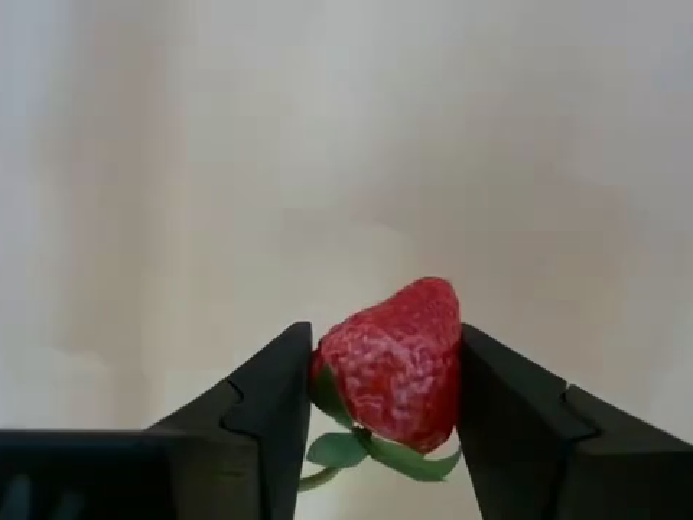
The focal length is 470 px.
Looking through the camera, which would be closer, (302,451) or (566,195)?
(302,451)

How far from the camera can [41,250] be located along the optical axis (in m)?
0.185

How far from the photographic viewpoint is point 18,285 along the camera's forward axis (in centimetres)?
18.8

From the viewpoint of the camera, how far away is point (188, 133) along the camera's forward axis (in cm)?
16.8

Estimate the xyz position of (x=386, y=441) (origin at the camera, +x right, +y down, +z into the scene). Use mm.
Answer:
(8, 35, 89)

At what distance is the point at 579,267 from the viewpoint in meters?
0.156

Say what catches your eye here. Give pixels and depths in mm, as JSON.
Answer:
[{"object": "red strawberry", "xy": [391, 360], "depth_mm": 85}]

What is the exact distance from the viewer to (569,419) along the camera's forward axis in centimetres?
6.4

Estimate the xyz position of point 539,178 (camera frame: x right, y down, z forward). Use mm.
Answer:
(63, -27, 154)

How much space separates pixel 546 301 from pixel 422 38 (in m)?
0.096

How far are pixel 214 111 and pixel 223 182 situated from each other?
0.025m

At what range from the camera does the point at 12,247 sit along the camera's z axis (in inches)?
7.34

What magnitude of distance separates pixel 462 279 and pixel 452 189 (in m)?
0.031

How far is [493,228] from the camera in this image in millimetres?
159

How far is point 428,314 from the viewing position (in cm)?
9.3

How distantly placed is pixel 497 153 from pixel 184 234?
0.378ft

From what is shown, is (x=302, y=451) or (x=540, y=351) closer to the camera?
(x=302, y=451)
